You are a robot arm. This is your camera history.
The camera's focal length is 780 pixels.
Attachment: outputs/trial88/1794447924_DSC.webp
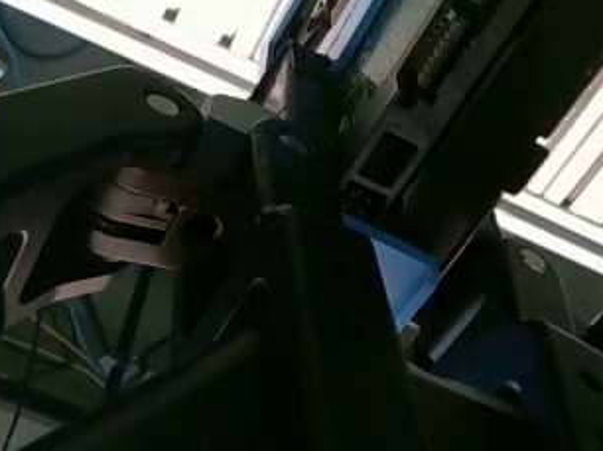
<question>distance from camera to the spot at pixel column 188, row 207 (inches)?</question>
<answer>4.6 in</answer>
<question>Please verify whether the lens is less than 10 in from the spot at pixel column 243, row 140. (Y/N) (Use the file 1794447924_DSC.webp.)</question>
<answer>Y</answer>
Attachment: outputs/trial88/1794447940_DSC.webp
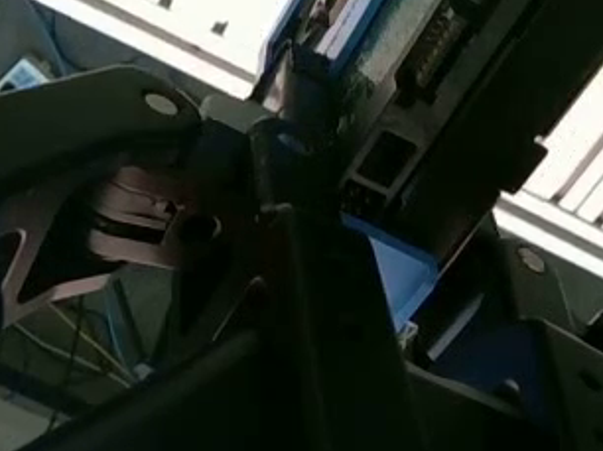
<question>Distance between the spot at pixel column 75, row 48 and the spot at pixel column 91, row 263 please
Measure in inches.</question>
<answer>56.2 in</answer>
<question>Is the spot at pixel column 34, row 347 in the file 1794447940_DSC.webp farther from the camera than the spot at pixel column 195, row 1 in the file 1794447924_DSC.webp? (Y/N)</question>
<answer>Y</answer>
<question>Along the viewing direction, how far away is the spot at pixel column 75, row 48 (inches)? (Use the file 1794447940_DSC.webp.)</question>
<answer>56.8 in</answer>
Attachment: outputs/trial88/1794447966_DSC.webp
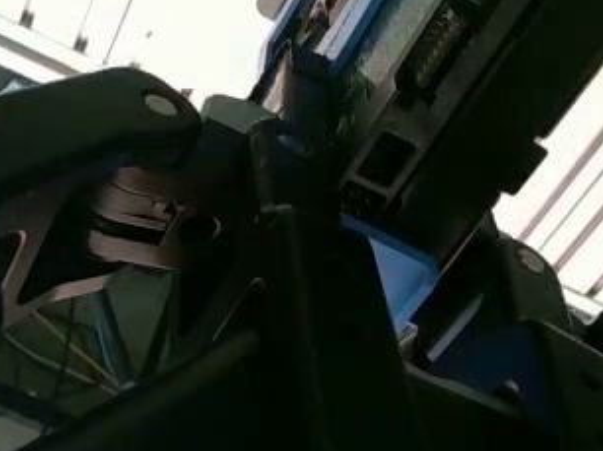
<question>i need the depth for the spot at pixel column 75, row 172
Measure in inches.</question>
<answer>3.8 in</answer>
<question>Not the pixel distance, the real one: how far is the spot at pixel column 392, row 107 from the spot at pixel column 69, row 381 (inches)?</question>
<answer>73.1 in</answer>
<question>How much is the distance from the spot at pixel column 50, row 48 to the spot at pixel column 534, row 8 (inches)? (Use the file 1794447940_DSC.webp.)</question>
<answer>57.6 in</answer>
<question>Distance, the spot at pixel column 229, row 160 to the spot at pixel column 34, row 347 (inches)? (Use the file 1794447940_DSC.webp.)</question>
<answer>70.7 in</answer>
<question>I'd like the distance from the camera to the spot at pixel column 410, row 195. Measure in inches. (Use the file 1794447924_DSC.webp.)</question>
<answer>4.8 in</answer>
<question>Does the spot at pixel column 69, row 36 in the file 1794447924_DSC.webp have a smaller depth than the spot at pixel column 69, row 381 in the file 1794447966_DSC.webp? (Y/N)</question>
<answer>Y</answer>
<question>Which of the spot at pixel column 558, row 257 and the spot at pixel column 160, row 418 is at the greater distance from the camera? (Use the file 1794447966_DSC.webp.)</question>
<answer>the spot at pixel column 558, row 257</answer>
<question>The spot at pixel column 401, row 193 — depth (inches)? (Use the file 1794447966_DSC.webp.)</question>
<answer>4.8 in</answer>
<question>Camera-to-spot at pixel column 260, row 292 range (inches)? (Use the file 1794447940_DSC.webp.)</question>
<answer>3.9 in</answer>
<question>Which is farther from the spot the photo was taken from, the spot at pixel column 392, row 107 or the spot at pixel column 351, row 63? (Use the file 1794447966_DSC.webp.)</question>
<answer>the spot at pixel column 351, row 63</answer>
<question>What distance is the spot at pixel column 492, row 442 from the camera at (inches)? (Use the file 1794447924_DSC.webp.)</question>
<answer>3.6 in</answer>
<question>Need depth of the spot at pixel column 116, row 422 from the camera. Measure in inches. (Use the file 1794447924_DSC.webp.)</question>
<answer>2.9 in</answer>
